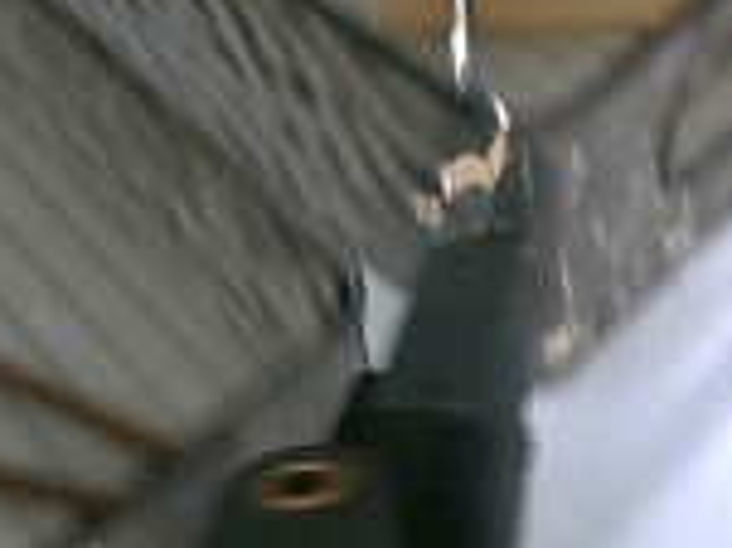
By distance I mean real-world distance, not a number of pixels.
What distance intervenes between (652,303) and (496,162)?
0.077 metres

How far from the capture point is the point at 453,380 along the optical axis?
79 millimetres

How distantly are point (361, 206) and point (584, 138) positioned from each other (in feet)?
0.215

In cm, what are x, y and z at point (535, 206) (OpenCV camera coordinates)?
(2.6, -1.0, 15.6)

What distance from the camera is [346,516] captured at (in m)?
0.069

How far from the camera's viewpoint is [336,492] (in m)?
0.072

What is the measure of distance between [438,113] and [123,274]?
10.4 centimetres

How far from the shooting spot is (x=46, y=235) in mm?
245

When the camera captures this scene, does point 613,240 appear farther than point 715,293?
No

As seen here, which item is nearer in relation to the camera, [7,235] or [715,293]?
[715,293]

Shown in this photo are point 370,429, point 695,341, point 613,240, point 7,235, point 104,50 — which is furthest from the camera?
point 104,50

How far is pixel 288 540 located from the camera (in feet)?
0.221

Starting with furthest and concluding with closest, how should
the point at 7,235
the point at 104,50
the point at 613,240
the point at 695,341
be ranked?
the point at 104,50 > the point at 7,235 > the point at 695,341 > the point at 613,240

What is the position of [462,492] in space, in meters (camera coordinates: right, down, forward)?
(0.007, 0.016, 0.076)

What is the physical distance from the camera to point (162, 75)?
0.249 m

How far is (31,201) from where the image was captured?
0.250 m

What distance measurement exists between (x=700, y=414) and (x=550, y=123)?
0.081m

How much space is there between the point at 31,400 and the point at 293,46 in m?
0.091

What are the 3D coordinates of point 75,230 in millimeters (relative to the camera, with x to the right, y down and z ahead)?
(-60, -10, 244)

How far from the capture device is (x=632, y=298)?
0.208m

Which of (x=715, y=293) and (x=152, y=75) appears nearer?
(x=715, y=293)

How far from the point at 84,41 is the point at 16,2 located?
2.9cm

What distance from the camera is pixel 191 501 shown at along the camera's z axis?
108mm
